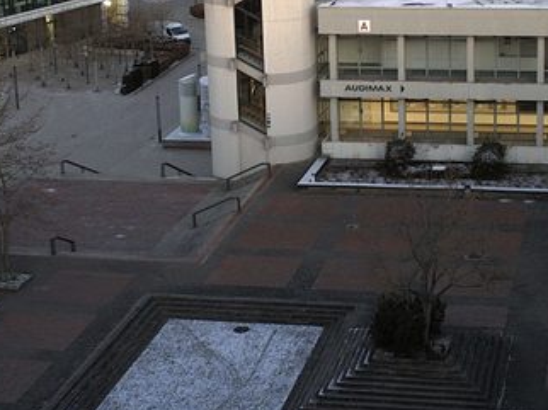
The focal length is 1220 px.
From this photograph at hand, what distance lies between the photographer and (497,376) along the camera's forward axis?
22542mm

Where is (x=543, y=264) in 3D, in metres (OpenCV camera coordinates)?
(6.13, 1.35, 27.71)

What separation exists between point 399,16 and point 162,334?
13.8 meters

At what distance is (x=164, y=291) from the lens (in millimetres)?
27274

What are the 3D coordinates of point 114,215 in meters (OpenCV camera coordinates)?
(-4.28, 0.27, 33.03)

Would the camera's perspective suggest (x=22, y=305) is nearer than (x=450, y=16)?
Yes

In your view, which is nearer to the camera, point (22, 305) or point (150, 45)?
point (22, 305)

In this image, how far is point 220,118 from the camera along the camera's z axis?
36.4 m

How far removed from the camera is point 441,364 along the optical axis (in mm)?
22883

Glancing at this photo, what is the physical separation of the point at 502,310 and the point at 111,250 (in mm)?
10042

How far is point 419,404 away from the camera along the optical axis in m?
21.8

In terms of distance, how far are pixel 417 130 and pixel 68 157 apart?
39.0ft

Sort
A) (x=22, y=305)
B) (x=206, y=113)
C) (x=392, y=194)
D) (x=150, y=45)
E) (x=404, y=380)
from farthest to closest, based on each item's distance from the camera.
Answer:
(x=150, y=45), (x=206, y=113), (x=392, y=194), (x=22, y=305), (x=404, y=380)

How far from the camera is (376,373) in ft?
74.6

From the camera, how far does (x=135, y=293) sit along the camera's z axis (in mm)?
27259

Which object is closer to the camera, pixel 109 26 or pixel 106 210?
pixel 106 210

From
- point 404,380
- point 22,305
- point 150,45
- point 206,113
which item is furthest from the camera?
point 150,45

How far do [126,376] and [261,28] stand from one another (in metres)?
14.7

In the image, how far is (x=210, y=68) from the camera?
36596mm

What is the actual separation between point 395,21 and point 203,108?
10.4 metres

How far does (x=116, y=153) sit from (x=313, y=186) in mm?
9338

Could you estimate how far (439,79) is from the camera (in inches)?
1391

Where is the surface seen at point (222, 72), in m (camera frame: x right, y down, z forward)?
(-1.55, -3.95, 36.22)
